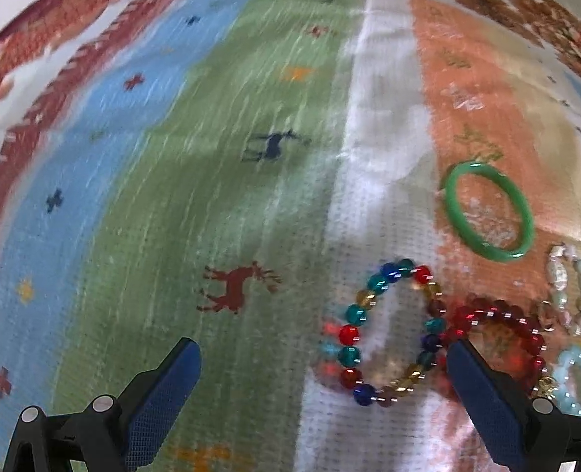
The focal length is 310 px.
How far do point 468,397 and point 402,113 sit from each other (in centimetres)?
18.7

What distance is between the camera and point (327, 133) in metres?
0.180

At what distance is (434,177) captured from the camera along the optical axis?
0.174 metres

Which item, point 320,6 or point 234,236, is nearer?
point 234,236

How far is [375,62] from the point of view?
0.739 ft

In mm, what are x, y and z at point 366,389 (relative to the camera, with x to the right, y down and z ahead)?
(31, 65, 114)

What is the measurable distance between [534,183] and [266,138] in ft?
0.677

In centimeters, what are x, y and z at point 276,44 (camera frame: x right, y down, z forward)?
(-1.6, -16.4, 22.6)

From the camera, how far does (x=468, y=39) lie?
0.915 feet

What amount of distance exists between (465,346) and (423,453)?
6.2cm

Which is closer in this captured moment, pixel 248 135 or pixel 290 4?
pixel 248 135

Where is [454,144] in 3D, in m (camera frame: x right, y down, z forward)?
(0.116, -0.068, 0.190)

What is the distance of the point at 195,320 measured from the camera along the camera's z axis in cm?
12.8

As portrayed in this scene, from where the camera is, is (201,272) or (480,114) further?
(480,114)

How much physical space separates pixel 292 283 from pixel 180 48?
9.06 inches

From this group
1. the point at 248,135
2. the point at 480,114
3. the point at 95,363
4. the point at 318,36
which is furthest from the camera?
the point at 318,36

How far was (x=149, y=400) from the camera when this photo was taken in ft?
0.228

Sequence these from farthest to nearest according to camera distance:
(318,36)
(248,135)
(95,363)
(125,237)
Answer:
(318,36), (248,135), (125,237), (95,363)

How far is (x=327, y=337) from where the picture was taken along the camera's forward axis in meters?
0.128

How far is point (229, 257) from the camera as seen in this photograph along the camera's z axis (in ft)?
0.465

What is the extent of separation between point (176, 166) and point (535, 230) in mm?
240

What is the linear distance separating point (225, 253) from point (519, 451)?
0.137 meters

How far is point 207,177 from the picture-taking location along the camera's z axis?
0.161m
